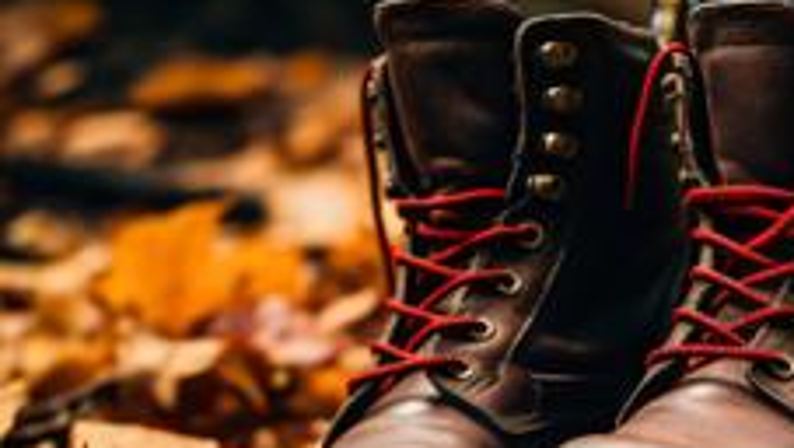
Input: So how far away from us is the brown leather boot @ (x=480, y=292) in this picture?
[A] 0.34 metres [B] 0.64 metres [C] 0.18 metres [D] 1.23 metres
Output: D
